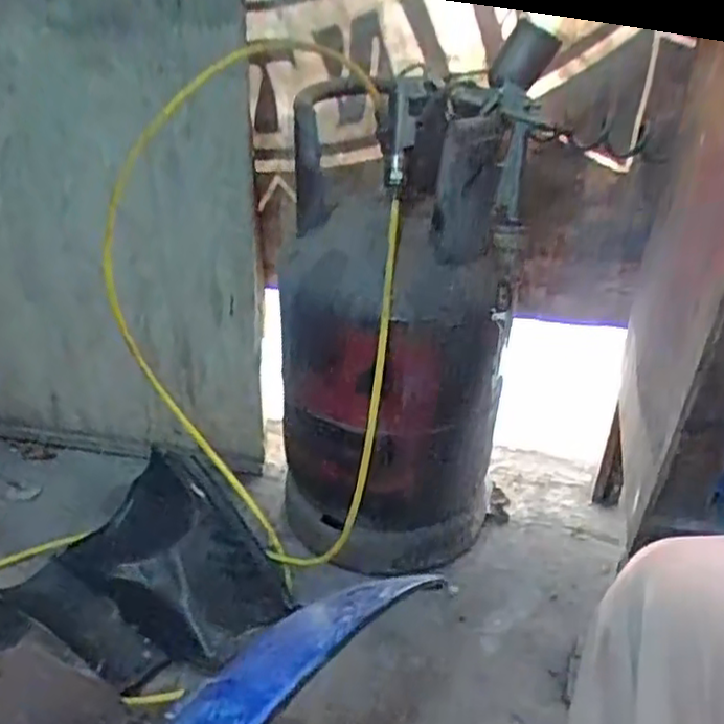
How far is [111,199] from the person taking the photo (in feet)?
3.319

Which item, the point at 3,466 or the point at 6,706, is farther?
the point at 3,466

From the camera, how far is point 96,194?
101.3 cm

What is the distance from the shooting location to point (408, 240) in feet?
2.541

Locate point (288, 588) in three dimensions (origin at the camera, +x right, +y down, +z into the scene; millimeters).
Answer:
(-96, 295, 948)

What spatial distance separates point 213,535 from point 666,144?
0.795 metres

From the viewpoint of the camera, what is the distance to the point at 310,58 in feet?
3.034

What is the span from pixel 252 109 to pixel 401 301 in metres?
0.415

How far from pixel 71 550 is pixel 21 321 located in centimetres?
44.1

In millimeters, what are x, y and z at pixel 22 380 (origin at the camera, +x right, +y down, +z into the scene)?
(-571, 31, 1223)

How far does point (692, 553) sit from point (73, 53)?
0.903 metres

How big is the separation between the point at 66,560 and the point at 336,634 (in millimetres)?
477

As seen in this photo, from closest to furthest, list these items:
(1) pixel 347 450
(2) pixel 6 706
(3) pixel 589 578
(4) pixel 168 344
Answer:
(2) pixel 6 706 < (1) pixel 347 450 < (3) pixel 589 578 < (4) pixel 168 344

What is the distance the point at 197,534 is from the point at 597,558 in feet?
1.793

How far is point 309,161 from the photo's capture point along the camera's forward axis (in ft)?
2.720

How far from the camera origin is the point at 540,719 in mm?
814

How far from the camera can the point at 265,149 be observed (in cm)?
102.5

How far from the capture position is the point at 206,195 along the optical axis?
0.994 m

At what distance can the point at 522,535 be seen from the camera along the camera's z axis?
104.4 cm

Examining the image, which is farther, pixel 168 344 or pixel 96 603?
pixel 168 344

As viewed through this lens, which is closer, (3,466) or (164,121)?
(164,121)

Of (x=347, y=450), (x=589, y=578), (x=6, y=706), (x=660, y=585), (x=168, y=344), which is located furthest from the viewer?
(x=168, y=344)

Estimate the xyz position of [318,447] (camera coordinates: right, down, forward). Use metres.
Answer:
(-0.053, 0.105, 0.896)
